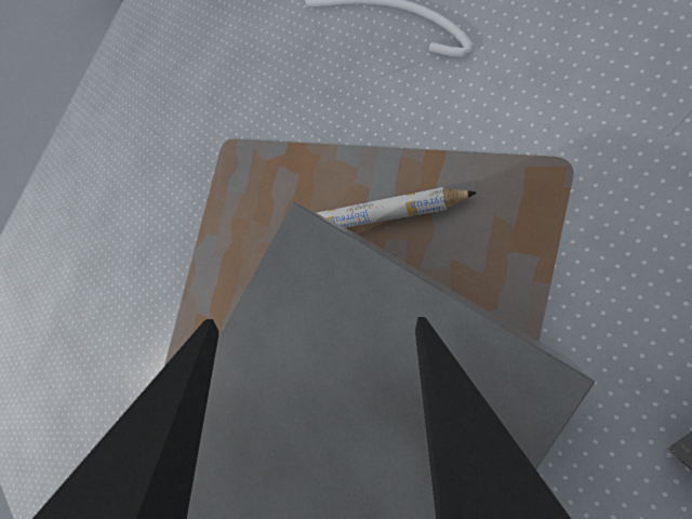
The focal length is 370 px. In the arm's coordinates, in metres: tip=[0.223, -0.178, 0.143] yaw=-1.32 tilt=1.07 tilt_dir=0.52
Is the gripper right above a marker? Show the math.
Marker: pixel (397, 207)
Spot straight below the gripper: (374, 322)
Error right in the image ≈ -0.009 m (measured parallel to the ground, though from here the point appears right of the landing spot)
Error up in the image ≈ 0.078 m
Image right, in the arm's axes = (cos(yaw), sin(yaw)) = (cos(-1.32), sin(-1.32)) = (0.248, -0.969)
Image up, in the arm's axes = (-sin(yaw), cos(yaw)) = (0.969, 0.248)
Move = error right × image right + error up × image up = -0.009 × (0.248, -0.969) + 0.078 × (0.969, 0.248) = (0.073, 0.028) m
New position = tip + move = (0.223, -0.178) + (0.073, 0.028) = (0.296, -0.150) m
Distance to move = √(0.073² + 0.028²) = 0.078 m
Lined up (within 0.02 m)? 0.078 ≥ 0.02, so no
